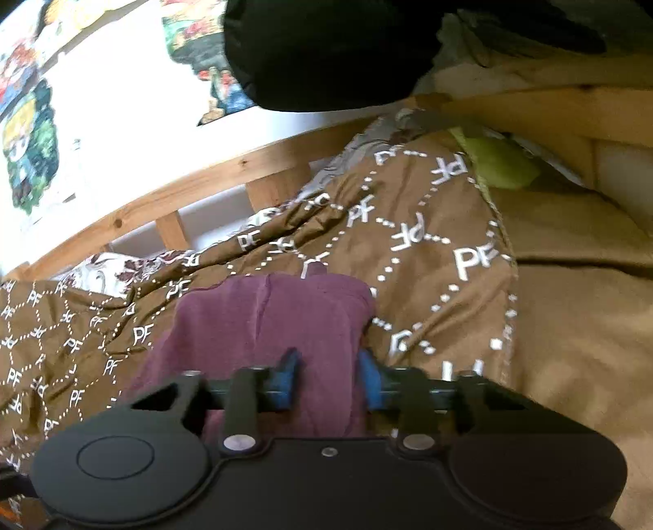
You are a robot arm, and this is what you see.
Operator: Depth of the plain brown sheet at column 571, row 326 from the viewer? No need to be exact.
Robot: Depth: 115 mm.
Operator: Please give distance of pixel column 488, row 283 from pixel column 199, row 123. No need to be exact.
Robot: It comes to 580 mm.
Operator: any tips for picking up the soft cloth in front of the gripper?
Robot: pinch a fold and lift gently
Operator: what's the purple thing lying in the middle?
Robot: it's a piece of purple fabric, maybe a garment.
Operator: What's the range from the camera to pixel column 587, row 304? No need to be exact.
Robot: Roughly 122 mm.
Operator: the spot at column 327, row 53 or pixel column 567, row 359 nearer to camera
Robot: Pixel column 567, row 359.
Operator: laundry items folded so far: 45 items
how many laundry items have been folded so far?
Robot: 45 items
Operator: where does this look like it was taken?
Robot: on a bed with a wooden rail
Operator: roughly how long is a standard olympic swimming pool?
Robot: 50 meters
